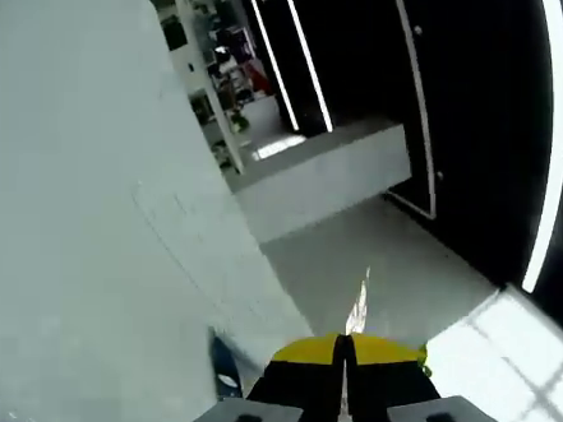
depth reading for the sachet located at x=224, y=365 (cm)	21.9
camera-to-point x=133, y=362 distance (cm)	12.0
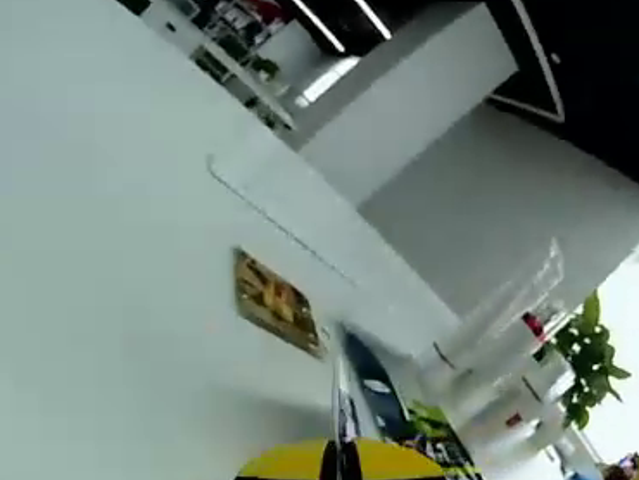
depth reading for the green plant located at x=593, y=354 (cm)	66.9
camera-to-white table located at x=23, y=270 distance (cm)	9.5
